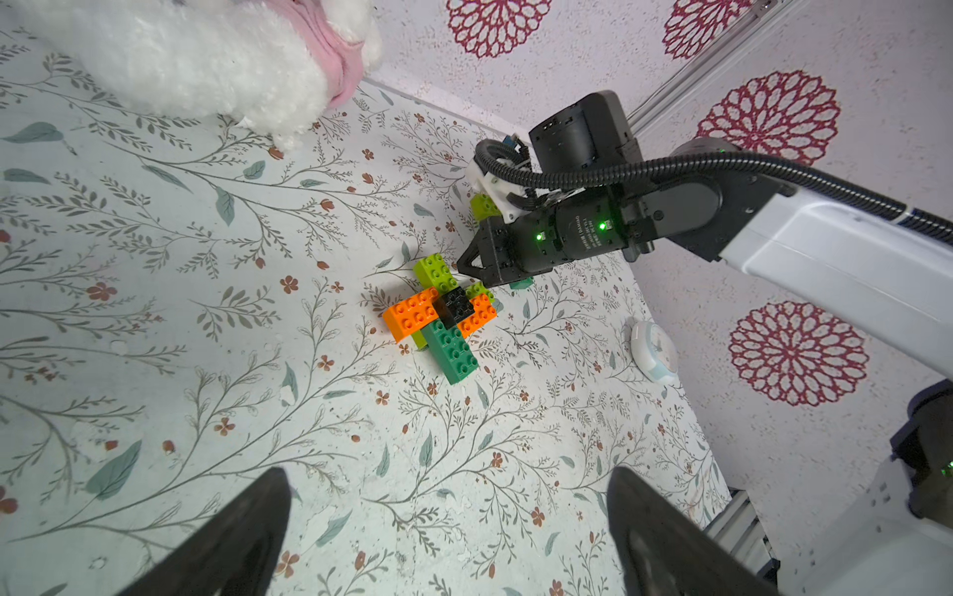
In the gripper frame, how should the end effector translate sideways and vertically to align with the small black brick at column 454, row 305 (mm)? right by 1 millimeter, down by 80 millimeters
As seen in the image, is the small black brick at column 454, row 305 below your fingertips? no
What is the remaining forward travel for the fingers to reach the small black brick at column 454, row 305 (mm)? approximately 247 millimeters
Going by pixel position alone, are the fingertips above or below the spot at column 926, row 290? below
